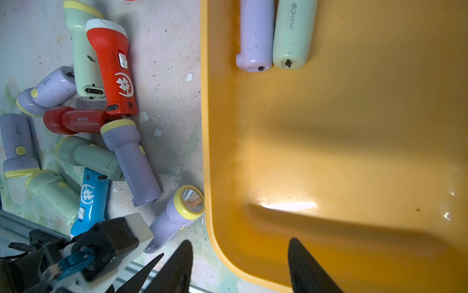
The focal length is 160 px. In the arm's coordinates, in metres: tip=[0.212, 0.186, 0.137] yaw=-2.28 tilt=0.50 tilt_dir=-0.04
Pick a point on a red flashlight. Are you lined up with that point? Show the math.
Red flashlight: pixel (65, 120)
Where the gripper would land: (267, 186)
Error right in the image ≈ -0.322 m
Error up in the image ≈ 0.082 m
Image right, in the arm's axes = (cos(yaw), sin(yaw)) = (cos(-2.28), sin(-2.28)) = (-0.651, -0.759)
Image up, in the arm's axes = (-sin(yaw), cos(yaw)) = (0.759, -0.651)
Move = error right · image right + error up · image up = -0.322 · (-0.651, -0.759) + 0.082 · (0.759, -0.651) = (0.272, 0.191) m
Target = tip + move = (0.212, 0.186) + (0.272, 0.191) = (0.484, 0.377) m
Distance to move = √(0.272² + 0.191²) = 0.332 m
Lined up (within 0.02 m)? 0.332 ≥ 0.02, so no
